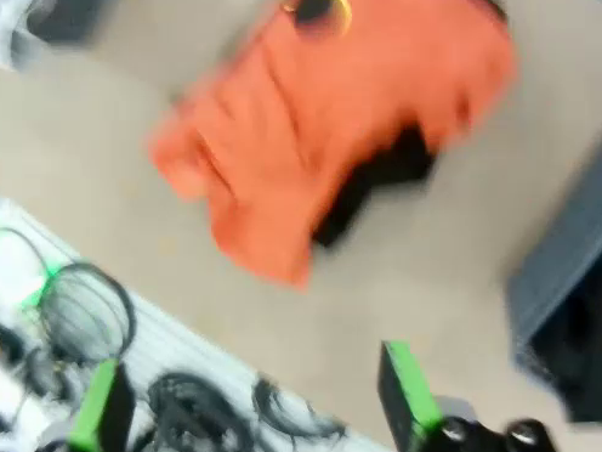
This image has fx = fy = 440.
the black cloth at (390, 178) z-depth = 39.6 centimeters
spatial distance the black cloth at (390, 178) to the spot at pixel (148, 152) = 27.6 centimeters
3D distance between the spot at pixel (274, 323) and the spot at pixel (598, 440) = 47.3 centimeters
